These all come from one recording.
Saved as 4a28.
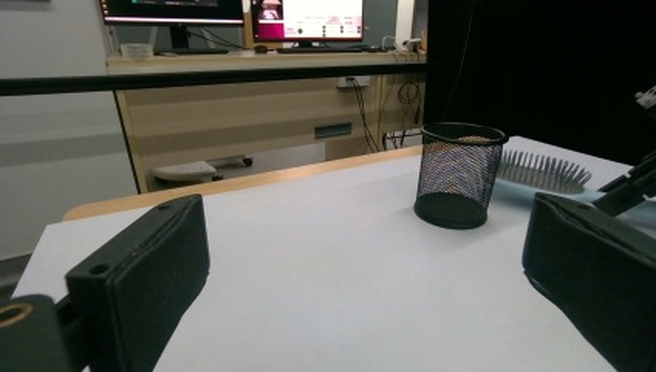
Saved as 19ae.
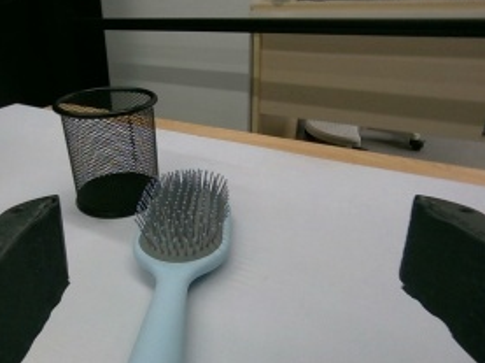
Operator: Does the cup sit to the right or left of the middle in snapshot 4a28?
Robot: Right
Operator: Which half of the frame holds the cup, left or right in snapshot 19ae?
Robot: Left
